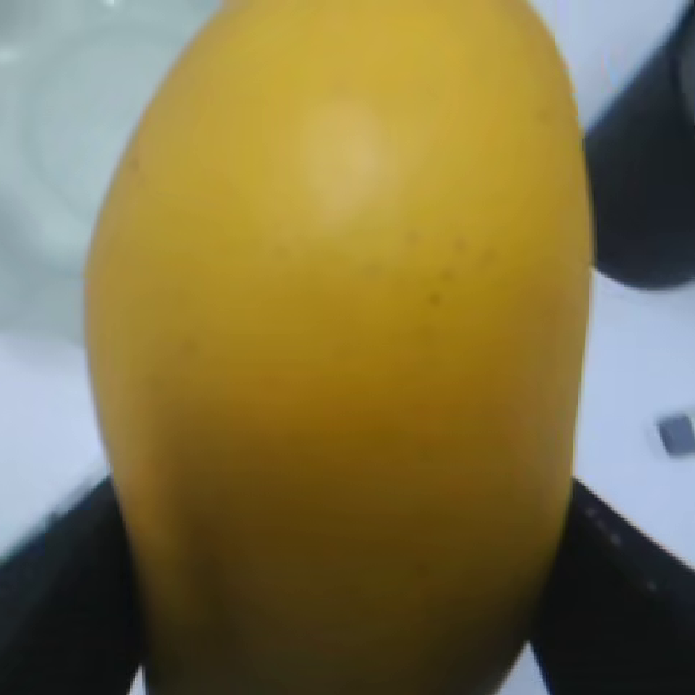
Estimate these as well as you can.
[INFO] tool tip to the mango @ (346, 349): 6.0cm.
